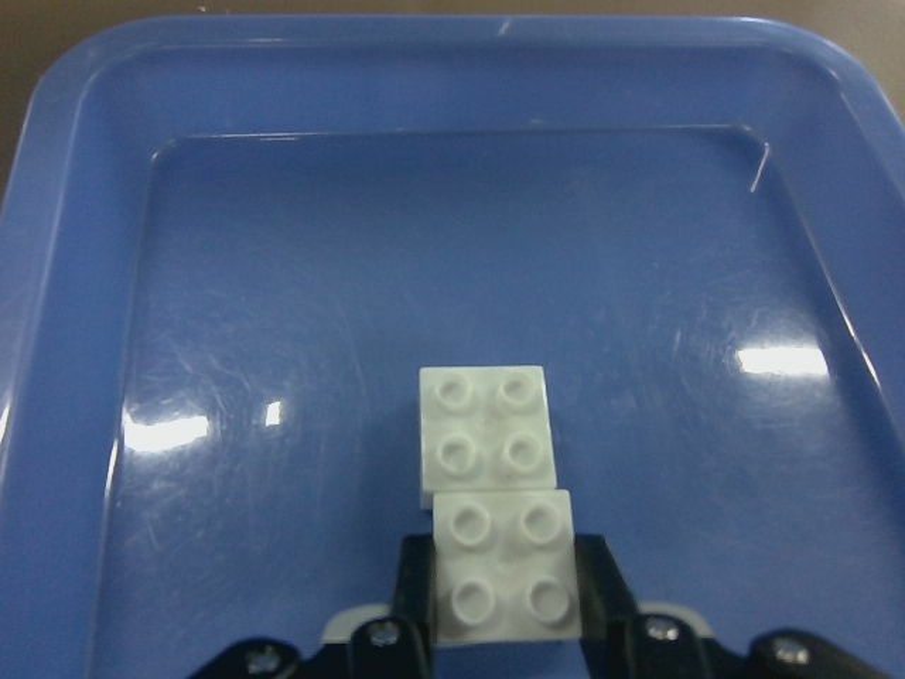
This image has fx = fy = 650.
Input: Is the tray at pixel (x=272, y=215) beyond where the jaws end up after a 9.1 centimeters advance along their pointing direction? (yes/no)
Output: No
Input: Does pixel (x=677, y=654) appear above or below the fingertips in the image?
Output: Pixel (x=677, y=654) appears below the fingertips in the image.
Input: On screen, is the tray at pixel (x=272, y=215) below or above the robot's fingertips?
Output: In the photo, the tray at pixel (x=272, y=215) is above the robot's fingertips.
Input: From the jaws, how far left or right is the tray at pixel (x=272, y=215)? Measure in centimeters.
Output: 7.1 centimeters left, more or less.
